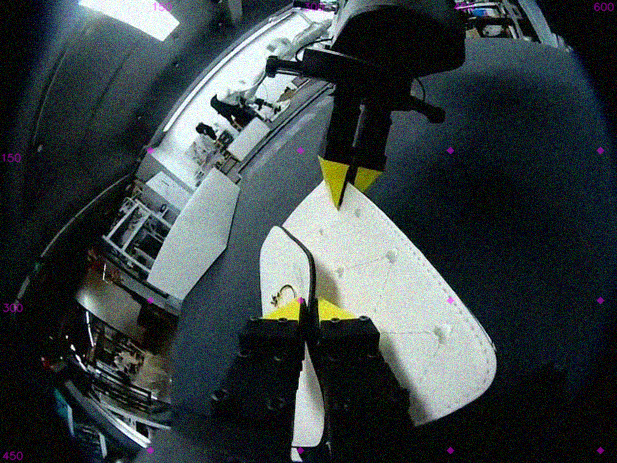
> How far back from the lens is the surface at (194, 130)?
4294 mm
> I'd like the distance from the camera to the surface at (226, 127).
4322 mm
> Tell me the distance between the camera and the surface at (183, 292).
552 mm
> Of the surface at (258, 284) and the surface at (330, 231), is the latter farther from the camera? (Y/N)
N
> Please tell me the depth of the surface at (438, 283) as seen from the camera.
73 mm
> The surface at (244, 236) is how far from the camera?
450 mm
